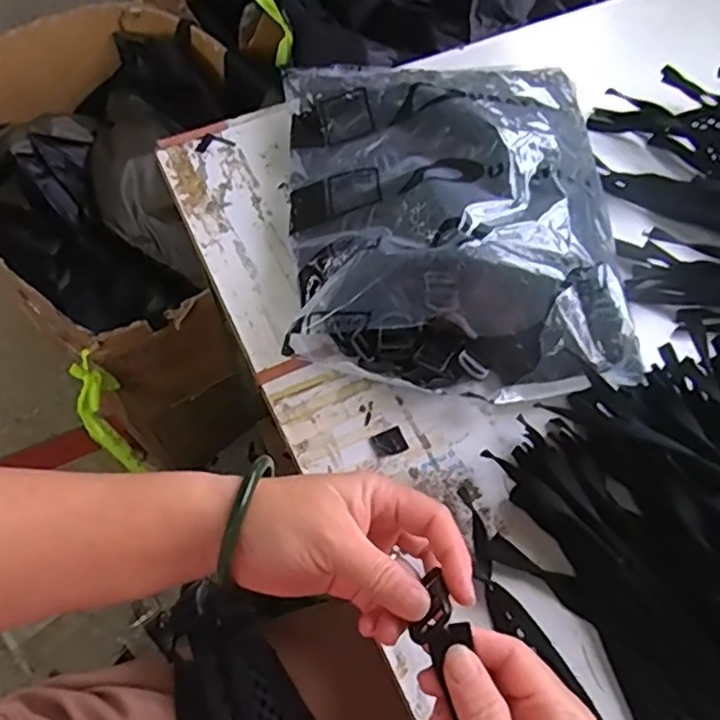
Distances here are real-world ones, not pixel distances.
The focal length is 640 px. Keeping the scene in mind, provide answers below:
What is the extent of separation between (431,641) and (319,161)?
1.324 ft

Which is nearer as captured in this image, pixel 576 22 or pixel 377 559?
pixel 377 559

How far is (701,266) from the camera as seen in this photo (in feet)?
1.703

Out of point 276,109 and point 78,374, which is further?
point 78,374

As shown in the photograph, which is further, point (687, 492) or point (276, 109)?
point (276, 109)

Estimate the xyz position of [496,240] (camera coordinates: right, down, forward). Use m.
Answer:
(0.095, -0.083, 0.448)

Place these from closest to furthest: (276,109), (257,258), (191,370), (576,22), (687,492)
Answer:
(687,492) → (257,258) → (276,109) → (576,22) → (191,370)

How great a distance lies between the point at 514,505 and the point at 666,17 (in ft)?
2.102

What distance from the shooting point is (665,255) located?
1.748 ft

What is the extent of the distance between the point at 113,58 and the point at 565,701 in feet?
3.815

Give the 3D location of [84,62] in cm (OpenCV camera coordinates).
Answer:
(-45.5, -49.1, 106.2)

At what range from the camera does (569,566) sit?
0.432 m

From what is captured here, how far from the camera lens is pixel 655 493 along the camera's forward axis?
1.449ft

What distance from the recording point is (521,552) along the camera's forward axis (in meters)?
0.437

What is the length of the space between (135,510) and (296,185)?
12.96 inches

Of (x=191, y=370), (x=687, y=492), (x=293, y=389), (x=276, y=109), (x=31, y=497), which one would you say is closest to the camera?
(x=31, y=497)

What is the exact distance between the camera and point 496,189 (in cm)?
48.7

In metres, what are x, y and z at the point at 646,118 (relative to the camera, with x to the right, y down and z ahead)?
(0.264, -0.223, 0.594)

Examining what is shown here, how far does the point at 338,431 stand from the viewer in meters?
0.478

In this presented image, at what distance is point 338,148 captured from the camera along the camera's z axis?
0.561 metres

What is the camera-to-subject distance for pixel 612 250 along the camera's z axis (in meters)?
0.528

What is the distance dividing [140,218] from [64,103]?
0.305 m

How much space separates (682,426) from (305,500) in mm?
263
